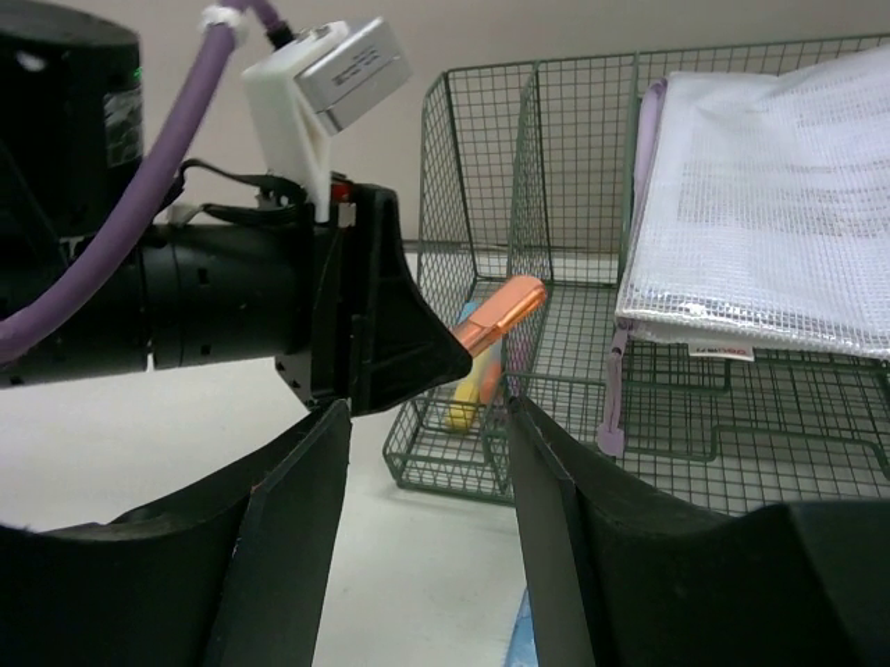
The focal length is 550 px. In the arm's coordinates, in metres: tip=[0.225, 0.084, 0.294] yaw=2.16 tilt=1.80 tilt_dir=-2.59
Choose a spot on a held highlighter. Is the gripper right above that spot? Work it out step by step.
Held highlighter: at (501, 317)
Going straight down, the gripper lands: below the image
Offset right in the image ≈ 0.022 m
Offset up in the image ≈ 0.149 m
Image right, in the arm's axes = (cos(yaw), sin(yaw)) = (cos(2.16), sin(2.16)) = (-0.556, 0.831)
Image up, in the arm's axes = (-sin(yaw), cos(yaw)) = (-0.831, -0.556)
Move = offset right · image right + offset up · image up = 0.022 · (-0.556, 0.831) + 0.149 · (-0.831, -0.556) = (-0.136, -0.065) m
New position = tip + move = (0.225, 0.084) + (-0.136, -0.065) = (0.089, 0.019) m
Length of the move = √((-0.136)² + (-0.065)²) = 0.151 m
Lined up (within 0.02 m)? 0.151 ≥ 0.02, so no
